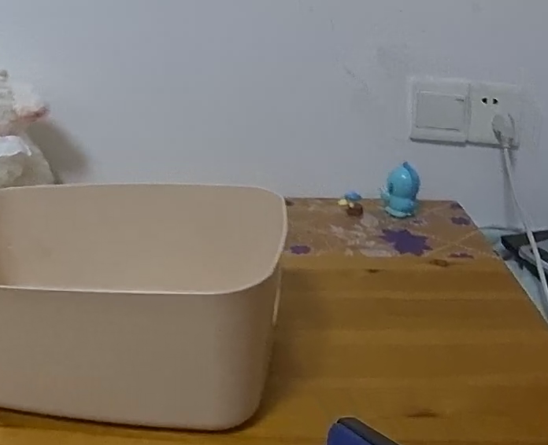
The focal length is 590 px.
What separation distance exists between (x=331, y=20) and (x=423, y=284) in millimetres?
375

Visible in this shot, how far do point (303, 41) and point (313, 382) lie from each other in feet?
1.61

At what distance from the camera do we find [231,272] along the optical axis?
0.54m

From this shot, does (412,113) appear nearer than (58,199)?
No

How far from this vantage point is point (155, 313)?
0.34m

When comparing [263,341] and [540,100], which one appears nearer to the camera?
[263,341]

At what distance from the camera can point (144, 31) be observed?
2.490 ft

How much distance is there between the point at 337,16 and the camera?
75.9 centimetres

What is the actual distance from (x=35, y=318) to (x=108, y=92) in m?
0.52

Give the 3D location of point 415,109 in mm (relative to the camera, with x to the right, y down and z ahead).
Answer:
(202, -159, 805)

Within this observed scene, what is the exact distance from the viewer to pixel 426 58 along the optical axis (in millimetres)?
782

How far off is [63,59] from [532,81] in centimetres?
67.1

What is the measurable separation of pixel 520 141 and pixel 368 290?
1.337ft

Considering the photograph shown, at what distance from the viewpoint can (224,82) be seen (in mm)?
789

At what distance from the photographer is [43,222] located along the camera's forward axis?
53.3cm

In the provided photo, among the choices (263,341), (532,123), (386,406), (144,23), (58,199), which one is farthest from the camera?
(532,123)

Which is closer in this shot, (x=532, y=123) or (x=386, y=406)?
(x=386, y=406)

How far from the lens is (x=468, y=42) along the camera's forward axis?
2.537 ft

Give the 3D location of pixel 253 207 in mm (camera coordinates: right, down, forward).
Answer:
(-18, -13, 515)

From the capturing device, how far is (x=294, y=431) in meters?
0.40

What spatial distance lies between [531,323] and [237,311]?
0.34 metres

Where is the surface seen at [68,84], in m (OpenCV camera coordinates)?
(-0.281, -0.201, 0.781)

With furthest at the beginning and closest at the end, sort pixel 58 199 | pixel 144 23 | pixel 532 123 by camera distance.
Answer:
pixel 532 123
pixel 144 23
pixel 58 199
